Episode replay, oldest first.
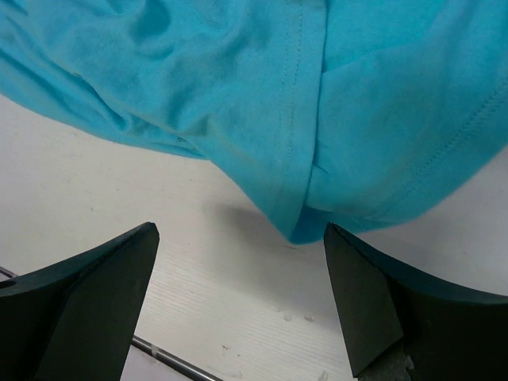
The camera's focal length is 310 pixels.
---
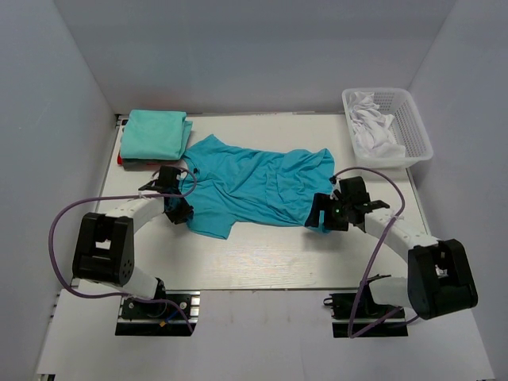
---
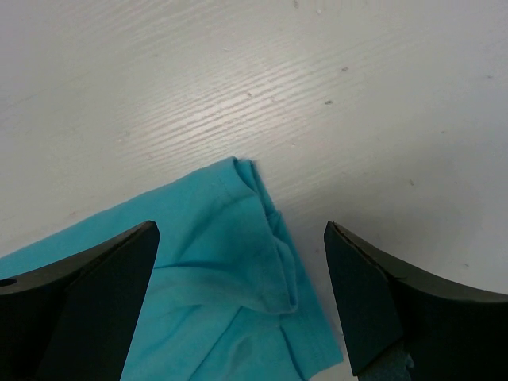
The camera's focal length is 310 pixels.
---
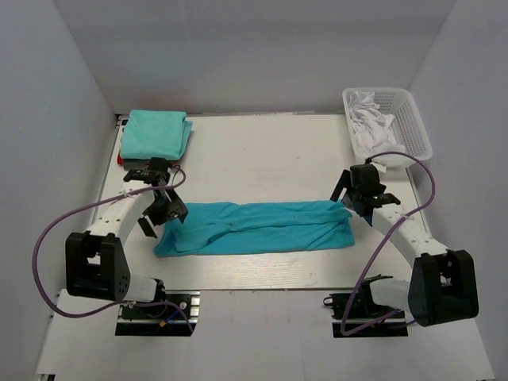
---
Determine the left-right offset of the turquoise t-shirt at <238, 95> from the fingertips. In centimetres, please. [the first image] About 0.2 cm to the left.
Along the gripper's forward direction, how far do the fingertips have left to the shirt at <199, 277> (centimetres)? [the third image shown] 1.3 cm from the fingertips.
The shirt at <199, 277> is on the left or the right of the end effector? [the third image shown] I'd say left.
